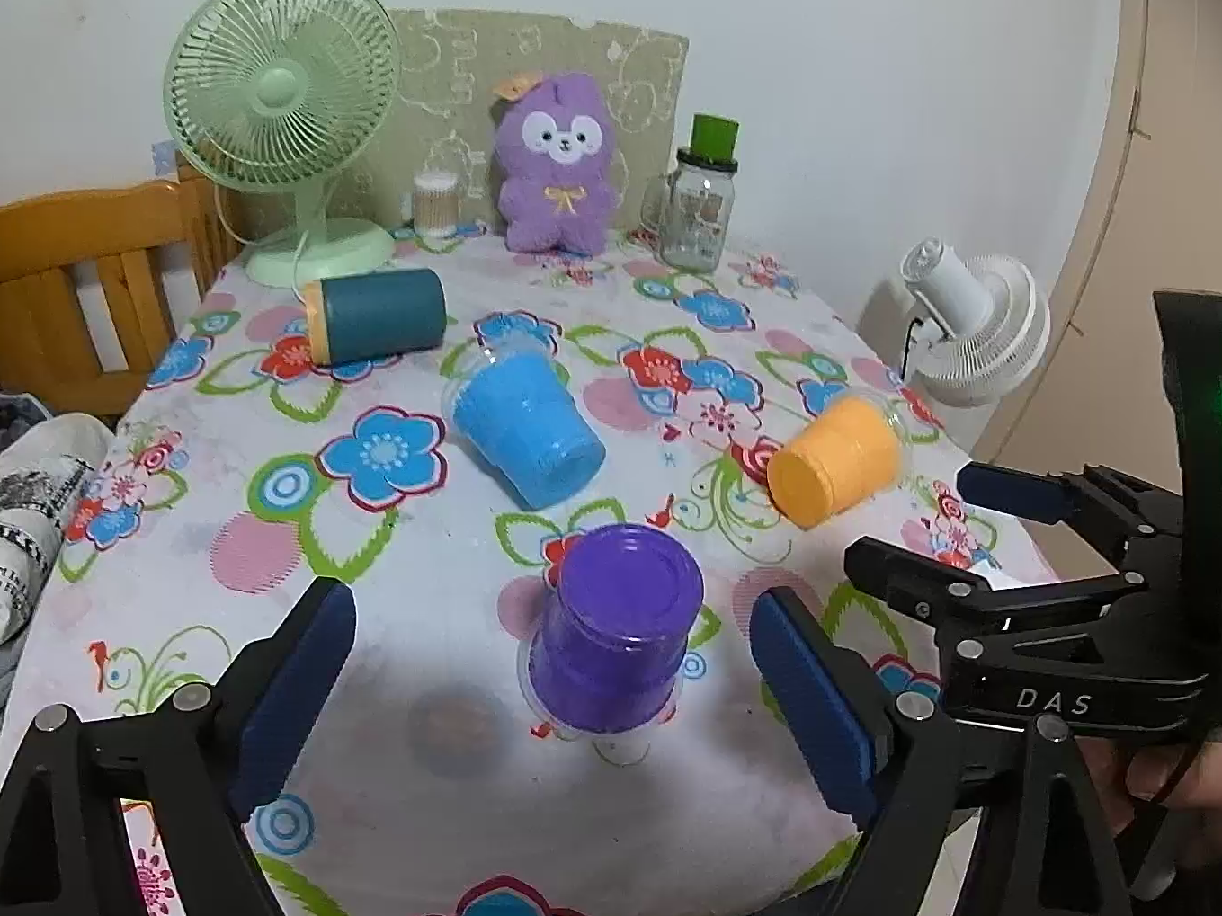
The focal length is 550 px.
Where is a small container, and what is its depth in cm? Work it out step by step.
Position in the image: (505, 400)
Endpoints: (486, 459), (565, 386)
Size in the image = sqrt((565 - 486)^2 + (459 - 386)^2) = 108 px
Actual size ≈ 6.1 cm
Depth = focal length * actual size / size in the image = 550 * 6.1 / 108 = 31.1 cm
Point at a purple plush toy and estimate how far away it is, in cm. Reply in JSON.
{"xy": [555, 136], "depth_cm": 55.5}
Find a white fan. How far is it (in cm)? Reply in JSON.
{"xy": [990, 310], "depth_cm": 65.3}
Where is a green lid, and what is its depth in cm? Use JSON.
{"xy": [715, 136], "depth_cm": 52.3}
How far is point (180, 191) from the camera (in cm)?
51.8
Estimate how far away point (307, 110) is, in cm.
37.6
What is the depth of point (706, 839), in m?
0.179
